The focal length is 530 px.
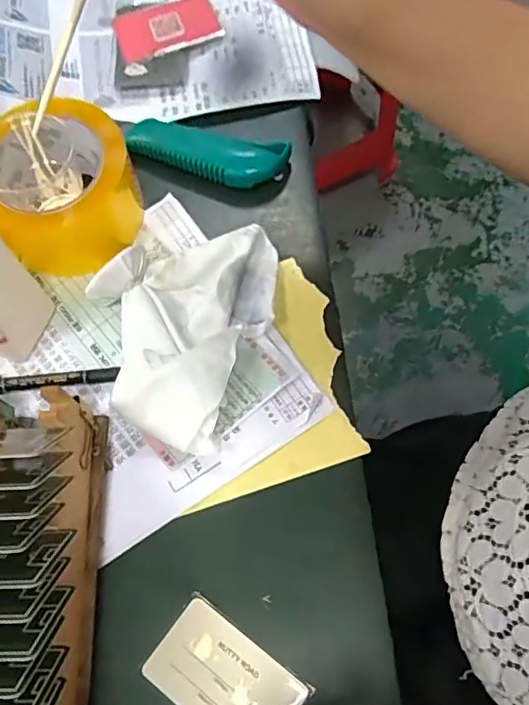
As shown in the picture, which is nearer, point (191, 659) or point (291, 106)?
point (191, 659)

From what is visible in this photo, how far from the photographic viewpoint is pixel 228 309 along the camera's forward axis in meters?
0.38

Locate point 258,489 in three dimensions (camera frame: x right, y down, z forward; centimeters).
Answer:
(-0.6, 9.2, 33.1)

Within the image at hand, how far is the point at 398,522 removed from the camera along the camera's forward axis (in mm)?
462

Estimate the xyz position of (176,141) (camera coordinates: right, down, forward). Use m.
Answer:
(-0.072, -0.156, 0.432)

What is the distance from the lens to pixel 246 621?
0.973ft

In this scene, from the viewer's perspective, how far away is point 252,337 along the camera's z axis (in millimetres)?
375

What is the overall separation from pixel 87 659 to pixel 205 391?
0.568 ft

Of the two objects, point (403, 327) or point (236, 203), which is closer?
point (236, 203)

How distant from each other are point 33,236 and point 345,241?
38.71 inches

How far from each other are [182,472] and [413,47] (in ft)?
0.90

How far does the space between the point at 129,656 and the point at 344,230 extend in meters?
1.13

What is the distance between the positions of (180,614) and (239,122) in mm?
371

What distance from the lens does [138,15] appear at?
0.49m

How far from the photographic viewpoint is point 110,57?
0.48m

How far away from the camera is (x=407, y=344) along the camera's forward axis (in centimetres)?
117.3

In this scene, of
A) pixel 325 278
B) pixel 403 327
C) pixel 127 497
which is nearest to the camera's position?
pixel 127 497

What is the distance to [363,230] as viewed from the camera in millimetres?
1298

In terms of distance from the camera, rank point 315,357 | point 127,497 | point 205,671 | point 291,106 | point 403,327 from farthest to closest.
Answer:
point 403,327, point 291,106, point 315,357, point 127,497, point 205,671

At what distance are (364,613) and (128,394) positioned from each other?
198 mm

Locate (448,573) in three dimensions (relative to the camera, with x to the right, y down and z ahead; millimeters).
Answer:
(143, 180, 406)

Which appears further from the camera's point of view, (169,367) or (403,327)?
(403,327)

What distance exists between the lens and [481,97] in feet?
1.07
